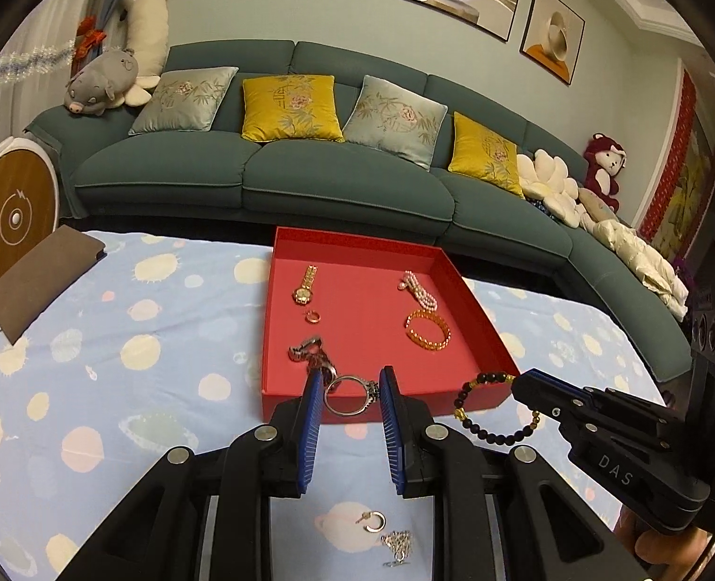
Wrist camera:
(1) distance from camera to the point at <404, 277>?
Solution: Roughly 0.410 metres.
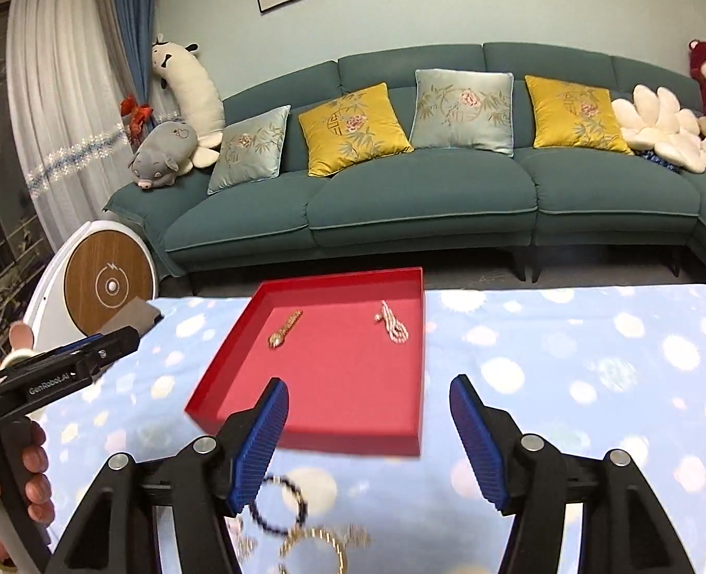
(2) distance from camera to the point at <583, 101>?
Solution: Roughly 0.869 metres.
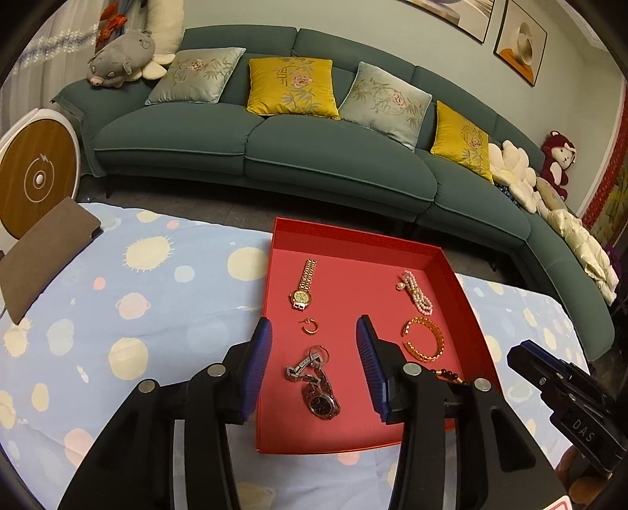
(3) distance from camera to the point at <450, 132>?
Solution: Roughly 1.004 metres.
